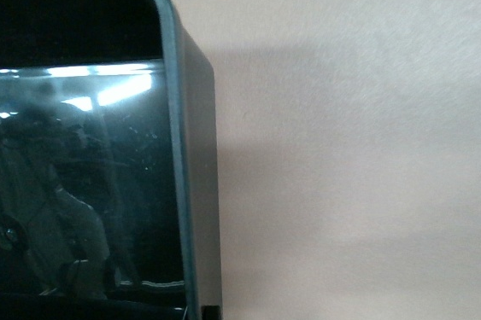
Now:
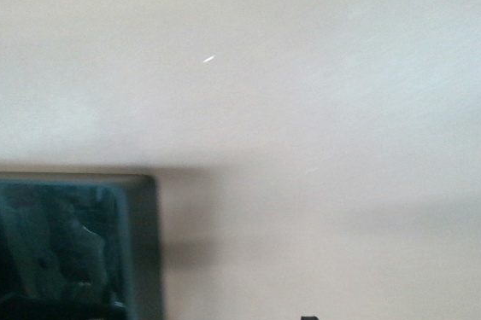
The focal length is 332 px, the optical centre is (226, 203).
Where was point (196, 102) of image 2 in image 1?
out of view
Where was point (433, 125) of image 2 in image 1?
out of view
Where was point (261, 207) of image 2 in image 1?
[428, 120]
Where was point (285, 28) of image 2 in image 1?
out of view
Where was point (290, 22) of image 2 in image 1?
out of view
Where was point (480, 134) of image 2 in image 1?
out of view
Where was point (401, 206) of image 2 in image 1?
out of view
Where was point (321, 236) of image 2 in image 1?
out of view
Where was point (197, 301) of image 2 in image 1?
[290, 299]
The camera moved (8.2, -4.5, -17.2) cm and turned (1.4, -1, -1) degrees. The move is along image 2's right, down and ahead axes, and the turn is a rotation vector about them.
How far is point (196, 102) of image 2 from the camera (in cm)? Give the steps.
Match in image 1: out of view, so can't triangulate
Estimated depth ≈ 34.4 cm
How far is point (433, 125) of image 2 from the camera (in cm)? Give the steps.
Match in image 1: out of view, so can't triangulate
Estimated depth ≈ 30.9 cm
